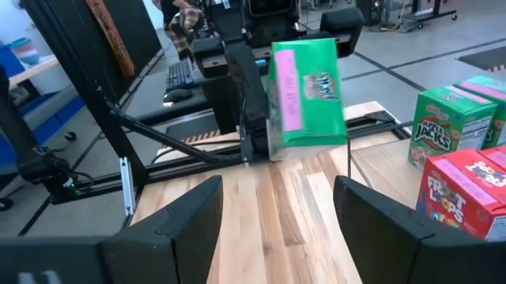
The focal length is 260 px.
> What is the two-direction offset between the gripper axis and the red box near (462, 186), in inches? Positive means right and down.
[+6.2, +2.0]
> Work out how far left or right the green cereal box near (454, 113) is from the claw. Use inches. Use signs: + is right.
+8.6
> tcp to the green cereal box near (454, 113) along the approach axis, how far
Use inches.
7.6
